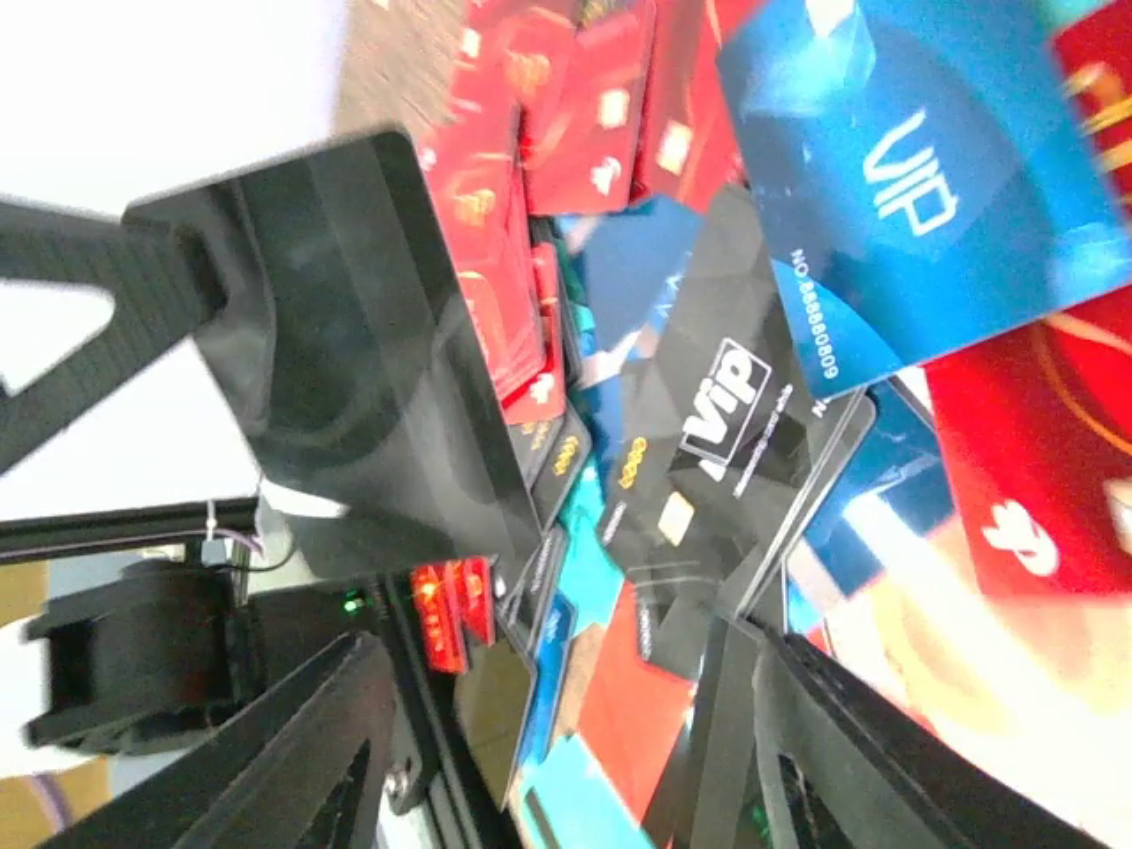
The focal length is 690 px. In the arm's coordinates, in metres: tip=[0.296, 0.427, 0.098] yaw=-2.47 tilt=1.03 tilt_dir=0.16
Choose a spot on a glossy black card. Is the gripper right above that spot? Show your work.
Glossy black card: at (344, 354)
Spot straight below the gripper: (873, 600)
Error right in the picture ≈ -0.047 m
Error up in the picture ≈ 0.047 m
Picture right, in the arm's axes = (cos(yaw), sin(yaw)) = (cos(-2.47), sin(-2.47)) = (-0.783, -0.622)
Picture up, in the arm's axes = (-sin(yaw), cos(yaw)) = (0.622, -0.783)
Move = error right * picture right + error up * picture up = -0.047 * (-0.783, -0.622) + 0.047 * (0.622, -0.783) = (0.066, -0.008) m
New position = tip + move = (0.296, 0.427) + (0.066, -0.008) = (0.362, 0.419) m
Distance to move = sqrt(0.066^2 + (-0.008)^2) = 0.066 m
Lined up (within 0.02 m)? 0.066 >= 0.02, so no
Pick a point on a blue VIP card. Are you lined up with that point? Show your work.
Blue VIP card: at (938, 213)
Spot straight below the gripper: (873, 600)
Error right in the picture ≈ 0.016 m
Error up in the picture ≈ 0.072 m
Picture right, in the arm's axes = (cos(yaw), sin(yaw)) = (cos(-2.47), sin(-2.47)) = (-0.783, -0.622)
Picture up, in the arm's axes = (-sin(yaw), cos(yaw)) = (0.622, -0.783)
Move = error right * picture right + error up * picture up = 0.016 * (-0.783, -0.622) + 0.072 * (0.622, -0.783) = (0.032, -0.066) m
New position = tip + move = (0.296, 0.427) + (0.032, -0.066) = (0.328, 0.361) m
Distance to move = sqrt(0.032^2 + (-0.066)^2) = 0.073 m
Lined up (within 0.02 m)? 0.073 >= 0.02, so no
